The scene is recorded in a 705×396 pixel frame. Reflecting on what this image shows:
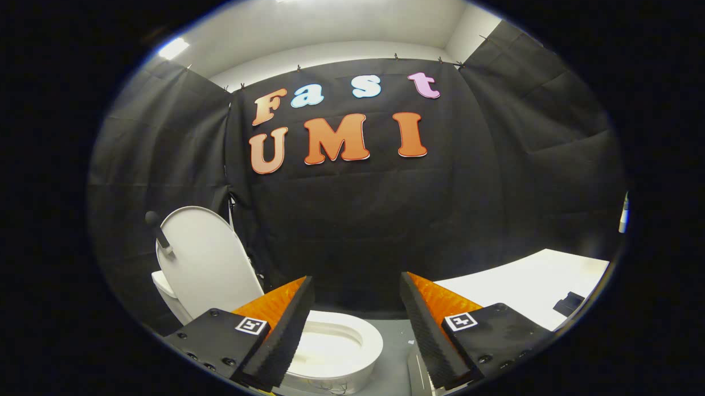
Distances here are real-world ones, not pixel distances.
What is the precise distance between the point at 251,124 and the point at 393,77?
1.129m

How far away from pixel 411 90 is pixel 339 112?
0.527 meters

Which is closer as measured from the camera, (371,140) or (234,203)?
(371,140)

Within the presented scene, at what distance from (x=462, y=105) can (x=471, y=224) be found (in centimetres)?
90.6

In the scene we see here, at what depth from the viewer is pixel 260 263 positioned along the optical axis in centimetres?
130.4

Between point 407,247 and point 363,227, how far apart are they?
29.7 centimetres

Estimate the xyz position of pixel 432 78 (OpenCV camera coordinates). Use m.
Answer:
(0.577, -1.022, 1.006)

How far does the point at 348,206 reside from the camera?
107.4 centimetres

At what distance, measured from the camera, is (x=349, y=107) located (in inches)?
42.26

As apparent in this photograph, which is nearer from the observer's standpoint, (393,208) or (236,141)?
(393,208)

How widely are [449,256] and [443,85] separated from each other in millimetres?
1355

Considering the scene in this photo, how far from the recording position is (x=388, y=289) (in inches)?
42.06

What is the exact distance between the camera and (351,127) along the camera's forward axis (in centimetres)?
106.3

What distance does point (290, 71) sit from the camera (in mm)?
1182

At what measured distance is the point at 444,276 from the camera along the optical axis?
99.6cm

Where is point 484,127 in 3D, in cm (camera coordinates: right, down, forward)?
(85.1, -53.7, 91.0)

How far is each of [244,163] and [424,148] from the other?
4.183 ft

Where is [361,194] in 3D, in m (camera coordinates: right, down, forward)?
(0.050, -0.024, 1.062)

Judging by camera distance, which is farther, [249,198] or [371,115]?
[249,198]

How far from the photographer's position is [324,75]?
44.25 inches

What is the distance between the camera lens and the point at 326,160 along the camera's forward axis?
108.4 centimetres
